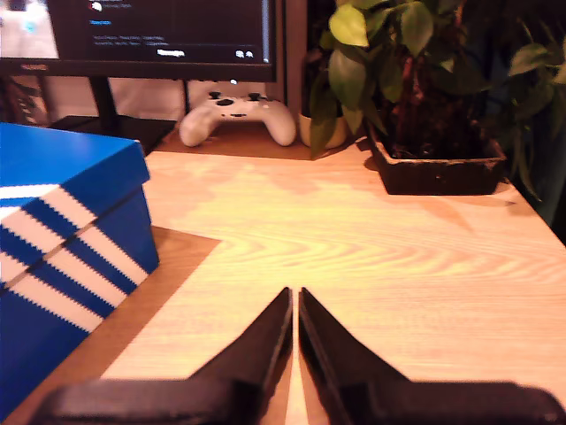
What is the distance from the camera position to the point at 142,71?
0.441m

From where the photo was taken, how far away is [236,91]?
23.70 inches

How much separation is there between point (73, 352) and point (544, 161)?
49.7 centimetres

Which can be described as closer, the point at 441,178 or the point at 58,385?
the point at 58,385

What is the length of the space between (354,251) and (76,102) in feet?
1.720

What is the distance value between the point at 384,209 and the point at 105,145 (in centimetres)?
26.9

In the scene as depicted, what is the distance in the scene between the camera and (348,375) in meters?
0.079

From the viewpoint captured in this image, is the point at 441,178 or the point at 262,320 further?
the point at 441,178

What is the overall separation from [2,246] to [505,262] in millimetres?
358

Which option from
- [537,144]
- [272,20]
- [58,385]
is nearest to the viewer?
[58,385]

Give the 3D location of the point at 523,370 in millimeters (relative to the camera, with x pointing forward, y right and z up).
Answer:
(255, 149, -100)

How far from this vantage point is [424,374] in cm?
25.3

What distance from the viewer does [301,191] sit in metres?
0.452

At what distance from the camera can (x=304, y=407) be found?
0.768 feet

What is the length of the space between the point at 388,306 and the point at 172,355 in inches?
6.21

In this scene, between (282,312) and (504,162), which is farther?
(504,162)

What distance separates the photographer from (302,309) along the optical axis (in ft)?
0.372

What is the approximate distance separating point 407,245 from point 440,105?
0.195 m

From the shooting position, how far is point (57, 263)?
24.0 centimetres

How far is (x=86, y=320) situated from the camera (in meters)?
0.273

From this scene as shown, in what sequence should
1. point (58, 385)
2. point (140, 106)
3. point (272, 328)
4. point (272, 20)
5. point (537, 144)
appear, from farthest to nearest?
point (140, 106) > point (537, 144) > point (272, 20) > point (58, 385) > point (272, 328)

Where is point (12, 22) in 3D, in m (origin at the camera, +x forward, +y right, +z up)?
(0.441, -0.303, 0.209)

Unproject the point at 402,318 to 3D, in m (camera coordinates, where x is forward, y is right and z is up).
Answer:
(0.292, 0.083, -0.077)
